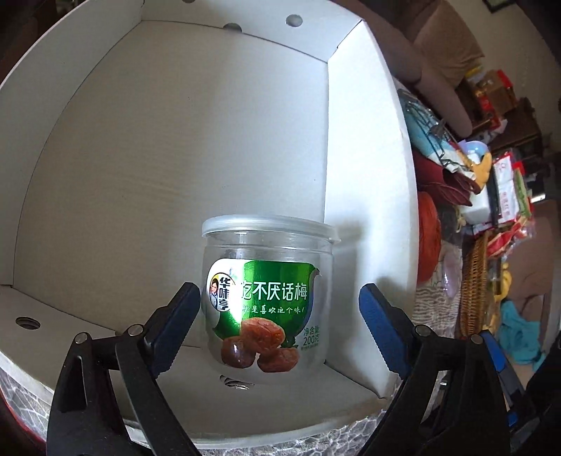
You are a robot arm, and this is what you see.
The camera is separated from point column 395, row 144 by 0.131 metres.
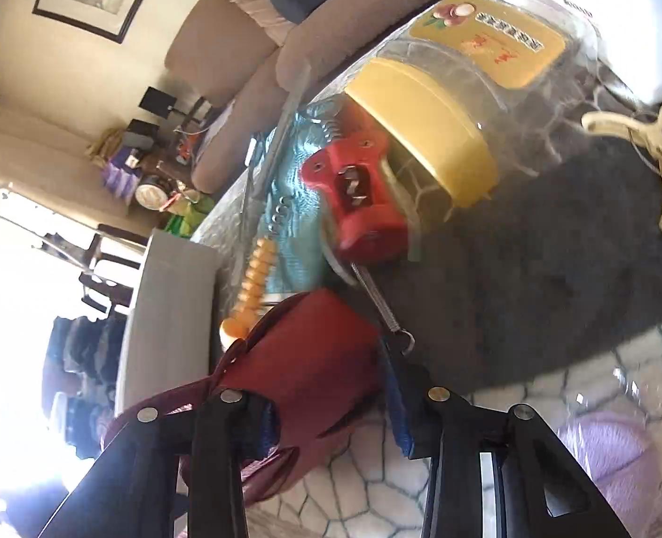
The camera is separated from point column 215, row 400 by 0.077 metres.
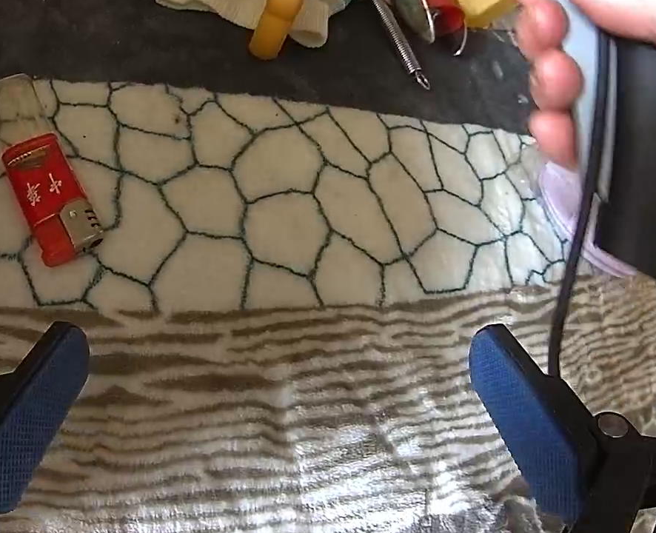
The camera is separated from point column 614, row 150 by 0.103 metres.
